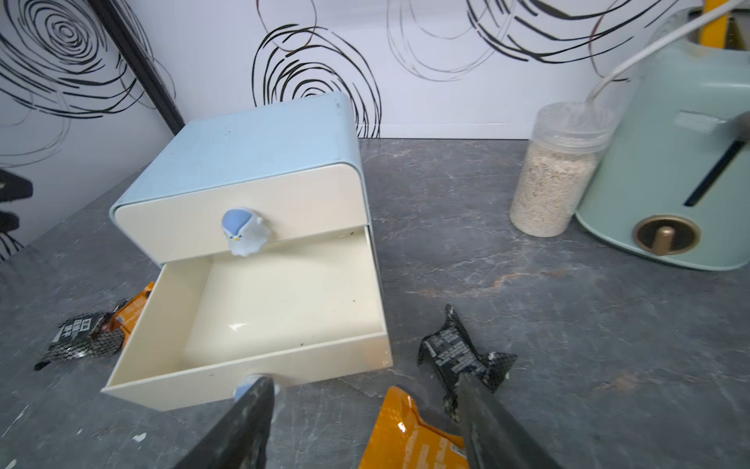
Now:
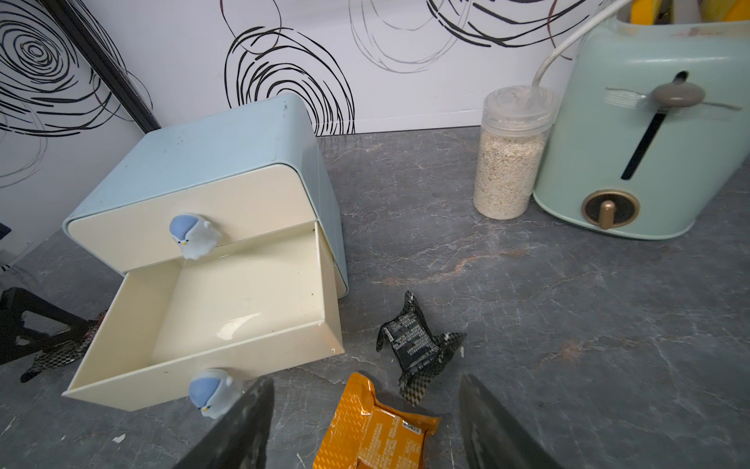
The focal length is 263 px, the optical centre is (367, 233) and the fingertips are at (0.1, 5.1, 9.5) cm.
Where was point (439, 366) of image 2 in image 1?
[487, 388]
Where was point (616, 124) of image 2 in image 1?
[687, 149]
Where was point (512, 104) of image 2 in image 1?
[566, 119]
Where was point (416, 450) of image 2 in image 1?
out of view
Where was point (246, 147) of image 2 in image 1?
[303, 143]
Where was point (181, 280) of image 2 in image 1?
[212, 276]
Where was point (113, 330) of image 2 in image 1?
[150, 325]
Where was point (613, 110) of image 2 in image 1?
[685, 133]
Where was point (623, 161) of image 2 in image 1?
[689, 187]
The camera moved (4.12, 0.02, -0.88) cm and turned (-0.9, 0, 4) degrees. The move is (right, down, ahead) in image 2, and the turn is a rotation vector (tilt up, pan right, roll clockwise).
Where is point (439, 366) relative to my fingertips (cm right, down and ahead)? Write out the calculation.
Match in image 1: (487, 388)
Lens distortion: small
Corrected for the turn = (487, 388) rotated by (0.9, 0, -4) degrees = (496, 374)
Parallax in x = 496 - 439 = 57 px
Pixels from centre = 496 - 367 = 129 px
Depth = (focal length * move right - pixels from centre * move ahead) / parallax = (263 * 4.12 - 129 * (-0.88)) / 57 = (1083.56 - (-113.52)) / 57 = 1197.08 / 57 = 21.0 cm
Right of the camera: about 5.8 cm
Down from the camera: about 9.9 cm
From the fingertips = (right, down, depth) - fingertips = (5.8, 9.9, 21.0) - (0.1, 5.1, 9.5) = (5.7, 4.8, 11.5) cm
Is that point where the fingertips would close? no
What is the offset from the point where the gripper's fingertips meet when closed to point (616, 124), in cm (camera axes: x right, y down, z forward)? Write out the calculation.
Match in image 1: (687, 149)
Lens distortion: small
Corrected for the turn = (687, 149) rotated by (0.9, 0, -4) degrees = (682, 122)
Parallax in x = 682 - 616 = 66 px
Pixels from centre = 682 - 367 = 315 px
Depth = (focal length * move right - pixels from centre * move ahead) / parallax = (263 * 4.12 - 315 * (-0.88)) / 66 = (1083.56 - (-277.2)) / 66 = 1360.76 / 66 = 20.6 cm
Right of the camera: about 19.6 cm
Down from the camera: about -8.0 cm
From the fingertips = (right, down, depth) - fingertips = (19.6, -8.0, 20.6) - (0.1, 5.1, 9.5) = (19.5, -13.1, 11.1) cm
Is that point where the fingertips would close? no
